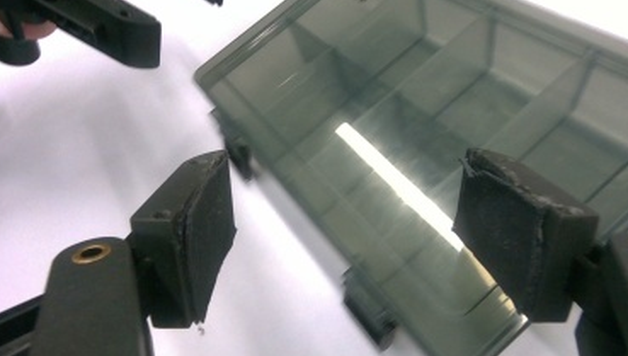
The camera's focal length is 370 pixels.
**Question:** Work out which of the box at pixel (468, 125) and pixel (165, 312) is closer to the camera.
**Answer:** pixel (165, 312)

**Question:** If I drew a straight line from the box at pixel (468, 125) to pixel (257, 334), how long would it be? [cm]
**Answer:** 15.0

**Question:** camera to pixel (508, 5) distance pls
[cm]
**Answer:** 17.1

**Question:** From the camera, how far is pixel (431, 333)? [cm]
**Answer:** 11.3

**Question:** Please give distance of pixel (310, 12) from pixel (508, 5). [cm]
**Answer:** 10.4

